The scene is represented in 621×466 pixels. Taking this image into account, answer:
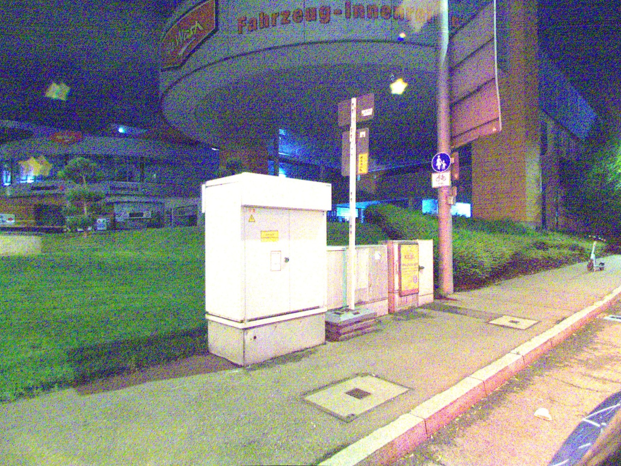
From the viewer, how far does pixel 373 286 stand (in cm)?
617

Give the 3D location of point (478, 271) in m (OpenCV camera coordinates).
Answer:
(4.02, 0.88, 9.57)

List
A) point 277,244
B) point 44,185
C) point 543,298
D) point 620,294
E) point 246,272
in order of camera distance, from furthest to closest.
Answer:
point 44,185
point 620,294
point 543,298
point 277,244
point 246,272

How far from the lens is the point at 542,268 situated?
13870 mm

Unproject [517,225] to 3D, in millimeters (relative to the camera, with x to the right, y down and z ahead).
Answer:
(11355, -426, 21986)

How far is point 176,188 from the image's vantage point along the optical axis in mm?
50258

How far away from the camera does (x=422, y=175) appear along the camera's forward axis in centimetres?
4493

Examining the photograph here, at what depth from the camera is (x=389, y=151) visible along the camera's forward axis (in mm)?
49183

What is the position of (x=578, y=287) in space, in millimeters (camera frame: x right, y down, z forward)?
(6270, 1234, 9511)

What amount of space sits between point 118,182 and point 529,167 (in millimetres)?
43517

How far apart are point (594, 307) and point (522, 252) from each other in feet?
29.3

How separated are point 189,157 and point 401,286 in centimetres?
4951

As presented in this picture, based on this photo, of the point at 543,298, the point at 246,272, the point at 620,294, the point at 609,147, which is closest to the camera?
the point at 246,272

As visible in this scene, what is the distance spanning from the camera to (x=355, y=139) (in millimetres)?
5312

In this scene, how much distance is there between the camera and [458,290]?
883 centimetres

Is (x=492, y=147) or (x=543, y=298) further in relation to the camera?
(x=492, y=147)

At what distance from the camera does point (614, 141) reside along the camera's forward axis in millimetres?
30184

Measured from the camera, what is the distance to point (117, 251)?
8.45 meters

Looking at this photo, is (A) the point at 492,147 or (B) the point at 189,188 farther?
(B) the point at 189,188

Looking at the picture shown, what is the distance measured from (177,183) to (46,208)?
19.4 meters

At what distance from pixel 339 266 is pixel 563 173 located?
38992 mm

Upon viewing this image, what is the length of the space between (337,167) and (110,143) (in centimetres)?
3170

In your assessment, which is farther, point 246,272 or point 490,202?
point 490,202
